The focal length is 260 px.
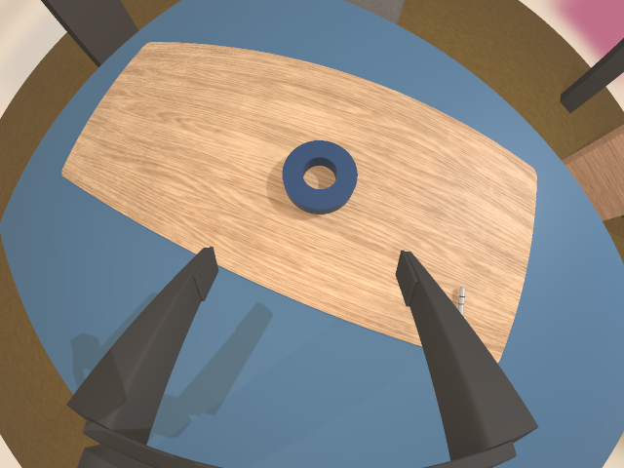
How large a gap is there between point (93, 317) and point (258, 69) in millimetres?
371

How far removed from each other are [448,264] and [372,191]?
0.108 m

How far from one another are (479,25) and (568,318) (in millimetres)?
2622

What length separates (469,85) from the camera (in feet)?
0.918

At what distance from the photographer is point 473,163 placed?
25.6 cm

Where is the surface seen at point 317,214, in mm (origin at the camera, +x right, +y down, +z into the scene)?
(5, -19, 243)

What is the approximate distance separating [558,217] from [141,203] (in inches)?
21.17

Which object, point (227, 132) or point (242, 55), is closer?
point (227, 132)

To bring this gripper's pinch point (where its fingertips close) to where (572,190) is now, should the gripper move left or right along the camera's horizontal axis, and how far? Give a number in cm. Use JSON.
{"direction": "right", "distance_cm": 41.3}

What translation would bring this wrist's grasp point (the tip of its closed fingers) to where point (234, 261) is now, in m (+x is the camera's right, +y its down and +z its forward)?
(-0.070, 0.011, 0.097)

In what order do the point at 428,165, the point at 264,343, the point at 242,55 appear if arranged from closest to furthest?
the point at 264,343, the point at 428,165, the point at 242,55

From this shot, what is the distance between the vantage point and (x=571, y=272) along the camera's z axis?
0.235m

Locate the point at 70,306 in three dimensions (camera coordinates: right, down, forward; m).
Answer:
(-0.317, 0.095, 0.227)

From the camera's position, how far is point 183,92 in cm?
27.2

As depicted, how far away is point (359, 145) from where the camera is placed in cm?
25.8

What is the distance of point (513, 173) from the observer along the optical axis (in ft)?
0.839

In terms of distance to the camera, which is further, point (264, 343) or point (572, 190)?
point (572, 190)

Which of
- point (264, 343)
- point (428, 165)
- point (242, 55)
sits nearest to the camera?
point (264, 343)

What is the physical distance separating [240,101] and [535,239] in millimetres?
401

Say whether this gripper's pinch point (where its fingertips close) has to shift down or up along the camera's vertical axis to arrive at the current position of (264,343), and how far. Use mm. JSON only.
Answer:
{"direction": "down", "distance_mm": 88}

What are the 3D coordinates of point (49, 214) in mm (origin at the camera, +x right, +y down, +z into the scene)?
(-397, -29, 248)

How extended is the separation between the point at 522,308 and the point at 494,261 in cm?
7.6

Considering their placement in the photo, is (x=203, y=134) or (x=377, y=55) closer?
(x=203, y=134)

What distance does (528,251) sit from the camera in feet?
0.784

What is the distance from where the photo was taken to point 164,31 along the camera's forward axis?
30.3cm

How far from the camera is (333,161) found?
0.768 feet

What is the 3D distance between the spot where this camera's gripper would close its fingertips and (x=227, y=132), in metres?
0.197
